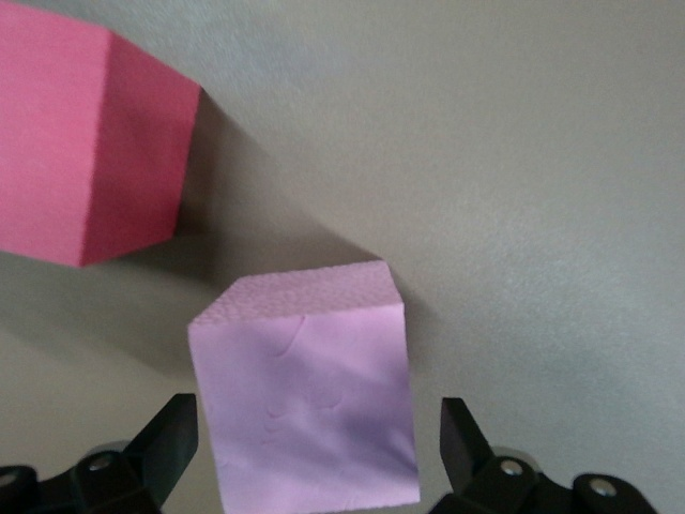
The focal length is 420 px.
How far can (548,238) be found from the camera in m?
0.165

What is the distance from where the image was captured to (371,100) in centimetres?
15.4

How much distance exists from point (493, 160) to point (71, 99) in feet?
0.449

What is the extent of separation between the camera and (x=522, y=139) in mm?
157

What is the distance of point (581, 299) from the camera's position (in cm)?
17.1

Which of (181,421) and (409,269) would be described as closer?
(181,421)

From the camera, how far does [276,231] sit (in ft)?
0.541

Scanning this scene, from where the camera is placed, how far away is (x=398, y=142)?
0.158 meters

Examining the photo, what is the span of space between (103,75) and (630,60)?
17.4cm

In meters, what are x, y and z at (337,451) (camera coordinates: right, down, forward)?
(-0.002, 0.054, 0.117)

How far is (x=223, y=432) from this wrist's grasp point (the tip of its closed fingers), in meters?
0.056

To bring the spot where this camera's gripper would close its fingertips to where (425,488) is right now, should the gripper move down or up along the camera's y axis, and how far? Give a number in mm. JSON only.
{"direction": "down", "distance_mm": 43}

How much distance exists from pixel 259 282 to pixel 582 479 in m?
0.115

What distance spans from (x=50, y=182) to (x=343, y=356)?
86mm

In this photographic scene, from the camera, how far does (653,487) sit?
19.0 centimetres

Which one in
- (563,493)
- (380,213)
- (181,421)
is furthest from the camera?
(380,213)

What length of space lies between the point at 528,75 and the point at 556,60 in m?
0.011

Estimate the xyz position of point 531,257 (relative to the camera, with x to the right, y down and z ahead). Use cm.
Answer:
(7.5, -0.2, 16.7)

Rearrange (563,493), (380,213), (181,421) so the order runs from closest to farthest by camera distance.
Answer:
(563,493)
(181,421)
(380,213)

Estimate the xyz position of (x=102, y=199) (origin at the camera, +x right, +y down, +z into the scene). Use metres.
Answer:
(-0.065, -0.016, 0.109)

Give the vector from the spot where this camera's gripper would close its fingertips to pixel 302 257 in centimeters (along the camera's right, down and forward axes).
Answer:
(-0.7, -6.4, 0.3)

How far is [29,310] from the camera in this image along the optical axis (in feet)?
0.563

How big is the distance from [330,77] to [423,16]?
1.56 inches

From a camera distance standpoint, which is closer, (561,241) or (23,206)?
(23,206)

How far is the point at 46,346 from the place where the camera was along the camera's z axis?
0.574 feet

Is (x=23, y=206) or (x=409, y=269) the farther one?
(x=409, y=269)

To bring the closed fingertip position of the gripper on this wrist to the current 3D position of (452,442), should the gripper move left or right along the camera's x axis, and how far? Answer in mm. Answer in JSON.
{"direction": "right", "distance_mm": 45}
